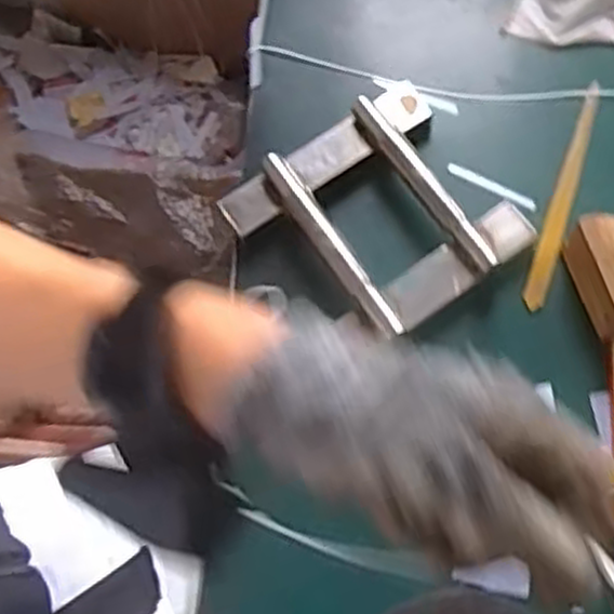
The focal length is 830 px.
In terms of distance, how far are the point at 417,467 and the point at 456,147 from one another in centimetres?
48.4

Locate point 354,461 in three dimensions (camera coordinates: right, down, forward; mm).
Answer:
(15, 47, 263)

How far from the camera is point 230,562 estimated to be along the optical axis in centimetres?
78.1

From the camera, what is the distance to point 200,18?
3.831 ft

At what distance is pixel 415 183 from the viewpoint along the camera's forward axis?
654 mm

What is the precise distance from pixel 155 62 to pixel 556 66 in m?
0.727

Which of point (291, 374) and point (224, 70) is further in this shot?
point (224, 70)

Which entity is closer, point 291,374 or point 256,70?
point 291,374

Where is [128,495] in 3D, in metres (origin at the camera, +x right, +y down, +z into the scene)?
(-0.061, 0.065, 0.306)

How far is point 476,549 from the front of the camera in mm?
262

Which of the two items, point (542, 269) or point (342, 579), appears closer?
point (542, 269)

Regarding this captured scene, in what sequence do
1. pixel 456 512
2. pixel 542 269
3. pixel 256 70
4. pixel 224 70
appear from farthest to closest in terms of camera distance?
pixel 224 70 → pixel 256 70 → pixel 542 269 → pixel 456 512

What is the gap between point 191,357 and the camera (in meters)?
0.285

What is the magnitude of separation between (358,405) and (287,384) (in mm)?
24

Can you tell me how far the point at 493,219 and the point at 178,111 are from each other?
27.23 inches

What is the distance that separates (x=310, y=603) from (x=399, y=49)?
48.9 cm

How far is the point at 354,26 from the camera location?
2.371 ft

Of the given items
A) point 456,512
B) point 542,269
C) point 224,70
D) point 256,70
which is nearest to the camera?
point 456,512

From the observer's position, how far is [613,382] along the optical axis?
2.080ft

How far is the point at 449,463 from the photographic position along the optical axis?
25.4cm

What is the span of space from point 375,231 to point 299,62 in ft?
0.574

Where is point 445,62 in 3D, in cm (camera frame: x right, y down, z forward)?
(12.3, -21.7, 71.1)

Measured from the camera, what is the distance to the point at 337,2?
73.0 cm
